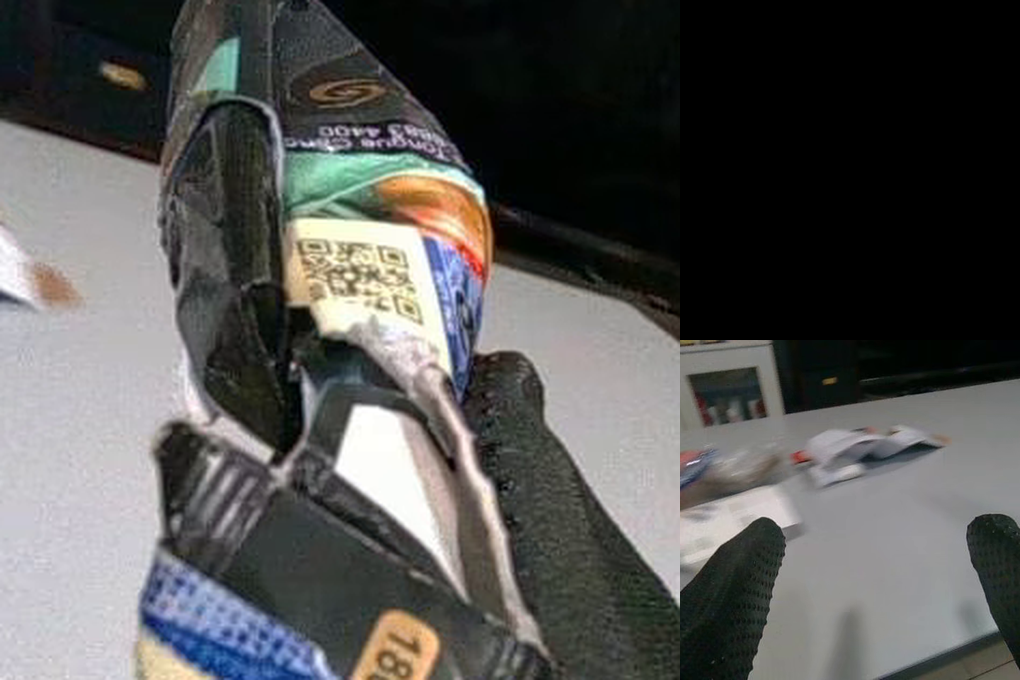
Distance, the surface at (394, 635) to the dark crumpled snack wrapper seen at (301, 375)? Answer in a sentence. The surface at (394, 635) and the dark crumpled snack wrapper seen at (301, 375) sit about 0.8in from each other.
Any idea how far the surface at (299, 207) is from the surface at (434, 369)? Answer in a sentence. The surface at (434, 369) lies at a distance from the surface at (299, 207) of about 0.8in.
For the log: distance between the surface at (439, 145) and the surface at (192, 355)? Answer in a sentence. The segment joining the surface at (439, 145) and the surface at (192, 355) has a length of 1.5in.
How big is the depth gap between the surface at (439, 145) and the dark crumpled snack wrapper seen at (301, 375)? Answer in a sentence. Measured from the camera, the surface at (439, 145) sits behind the dark crumpled snack wrapper seen at (301, 375) by 1.0in.
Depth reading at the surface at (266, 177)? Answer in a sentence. The camera sees the surface at (266, 177) at a depth of 2.9in.
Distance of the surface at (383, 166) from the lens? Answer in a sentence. The surface at (383, 166) sits 3.3in from the camera.
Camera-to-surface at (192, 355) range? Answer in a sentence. The range from the camera to the surface at (192, 355) is 2.7in.
